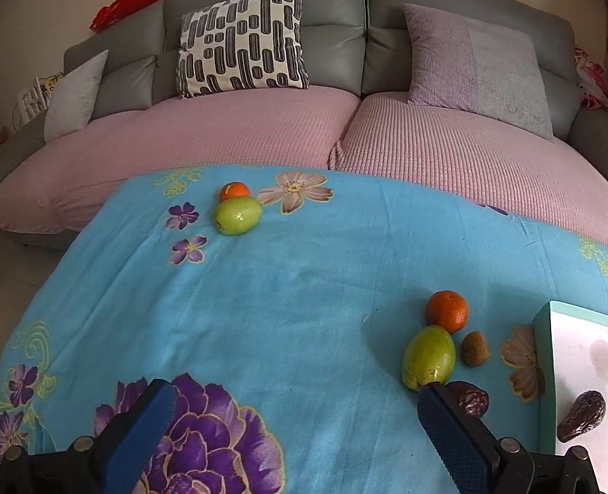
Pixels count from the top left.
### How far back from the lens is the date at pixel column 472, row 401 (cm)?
14.3 cm

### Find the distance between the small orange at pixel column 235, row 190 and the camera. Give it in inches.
12.3 in

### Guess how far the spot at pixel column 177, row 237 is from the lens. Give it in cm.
29.9 cm

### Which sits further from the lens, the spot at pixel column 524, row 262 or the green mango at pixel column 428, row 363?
the spot at pixel column 524, row 262

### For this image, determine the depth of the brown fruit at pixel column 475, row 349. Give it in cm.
18.0 cm

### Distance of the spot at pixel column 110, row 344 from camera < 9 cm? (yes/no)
no

